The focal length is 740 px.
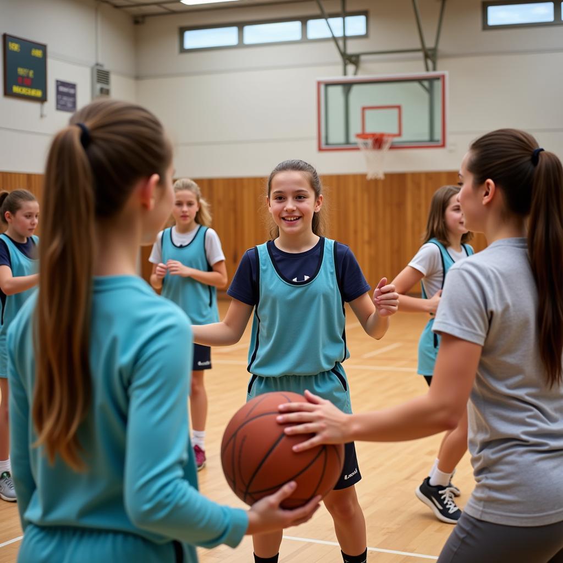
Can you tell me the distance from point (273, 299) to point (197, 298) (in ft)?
7.93

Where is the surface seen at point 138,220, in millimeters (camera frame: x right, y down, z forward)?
(-266, -113, 1377)

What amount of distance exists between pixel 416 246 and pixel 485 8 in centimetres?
424

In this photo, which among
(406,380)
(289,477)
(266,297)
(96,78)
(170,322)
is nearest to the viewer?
(170,322)

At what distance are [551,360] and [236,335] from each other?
1.35 m

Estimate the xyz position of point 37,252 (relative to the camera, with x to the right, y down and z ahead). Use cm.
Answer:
(-44, -5, 132)

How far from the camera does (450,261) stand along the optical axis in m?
4.00

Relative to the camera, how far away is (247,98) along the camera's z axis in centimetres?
1405

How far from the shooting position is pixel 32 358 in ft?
4.42

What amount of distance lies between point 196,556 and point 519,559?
75cm

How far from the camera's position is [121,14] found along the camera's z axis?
1415 cm

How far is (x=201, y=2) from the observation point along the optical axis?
1292cm

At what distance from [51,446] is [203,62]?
45.4 feet

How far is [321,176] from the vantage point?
13656 millimetres

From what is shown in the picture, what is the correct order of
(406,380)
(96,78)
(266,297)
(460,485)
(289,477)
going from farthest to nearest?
(96,78) → (406,380) → (460,485) → (266,297) → (289,477)

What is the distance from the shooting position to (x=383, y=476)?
15.1ft

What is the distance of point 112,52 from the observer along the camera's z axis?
14008 millimetres

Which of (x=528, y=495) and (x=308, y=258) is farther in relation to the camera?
(x=308, y=258)

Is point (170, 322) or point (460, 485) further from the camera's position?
point (460, 485)

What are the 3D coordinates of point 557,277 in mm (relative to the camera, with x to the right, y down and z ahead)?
(639, -8, 1710)

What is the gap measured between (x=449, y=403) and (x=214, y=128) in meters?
13.2

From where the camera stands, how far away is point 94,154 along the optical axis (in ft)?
4.25

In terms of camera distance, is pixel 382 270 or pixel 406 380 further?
pixel 382 270
